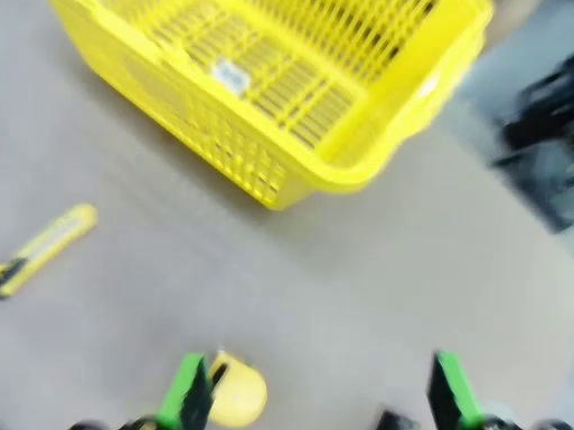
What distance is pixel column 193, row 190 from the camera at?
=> 39.3 centimeters
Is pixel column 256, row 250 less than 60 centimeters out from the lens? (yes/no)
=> Yes
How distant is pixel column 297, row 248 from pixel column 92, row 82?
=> 29.3 centimeters
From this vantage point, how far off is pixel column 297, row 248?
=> 40.0 centimeters
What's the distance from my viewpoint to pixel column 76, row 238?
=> 35.6 centimeters
